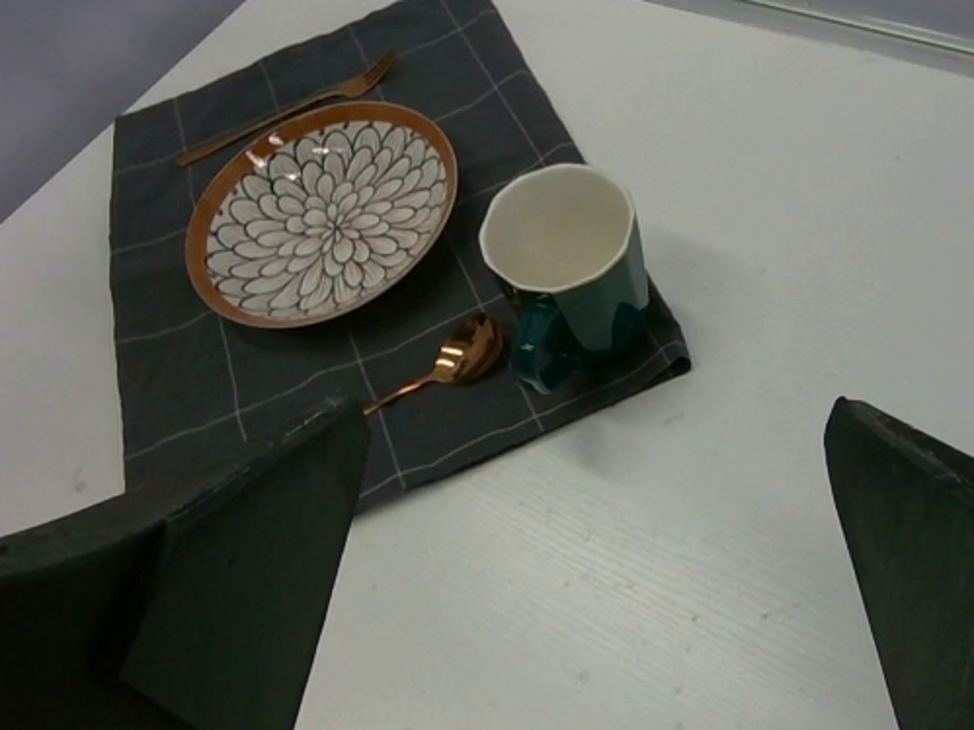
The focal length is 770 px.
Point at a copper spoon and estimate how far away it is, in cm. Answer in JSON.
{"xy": [469, 356], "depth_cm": 47.7}
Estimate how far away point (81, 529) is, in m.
0.083
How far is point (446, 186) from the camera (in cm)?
55.1
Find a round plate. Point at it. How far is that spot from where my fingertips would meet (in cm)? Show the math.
Where the fingertips would meet: pixel (590, 413), depth ≈ 14.9 cm
Round plate: pixel (326, 211), depth ≈ 58.4 cm
Ahead = object depth - fingertip depth = 58.4 - 14.9 = 43.5 cm
Right of the fingertips ≈ -20.1 cm
Down from the fingertips ≈ -9.2 cm
Total distance = √(ahead² + right² + down²) = √(43.5² + (-20.1)² + (-9.2)²) = 48.8 cm
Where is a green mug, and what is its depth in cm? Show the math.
Pixel: (561, 235)
Opposite edges: (542, 168), (592, 364)
Apparent size = √((592 - 542)² + (364 - 168)²) = 202 px
Physical size ≈ 11.8 cm
Depth = focal length · physical size / apparent size = 770 · 11.8 / 202 = 45.0 cm
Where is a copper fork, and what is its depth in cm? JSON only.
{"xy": [356, 84], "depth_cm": 66.8}
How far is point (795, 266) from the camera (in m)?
0.492
